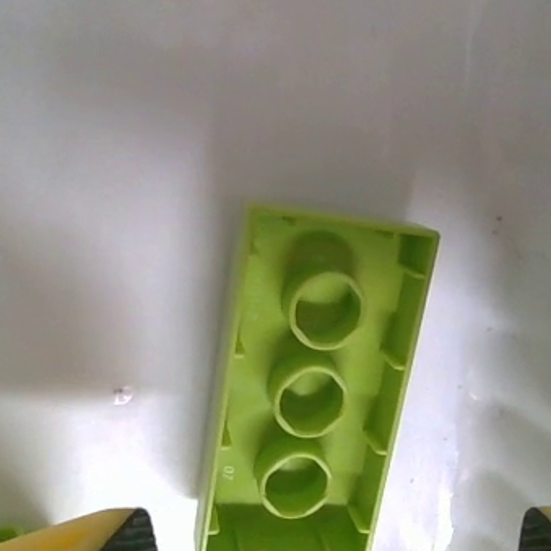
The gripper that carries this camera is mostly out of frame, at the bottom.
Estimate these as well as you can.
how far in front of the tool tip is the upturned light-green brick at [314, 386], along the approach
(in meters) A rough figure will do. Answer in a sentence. In the pointing direction, the distance still to close between the jaws and the upturned light-green brick at [314, 386] is 0.02 m.
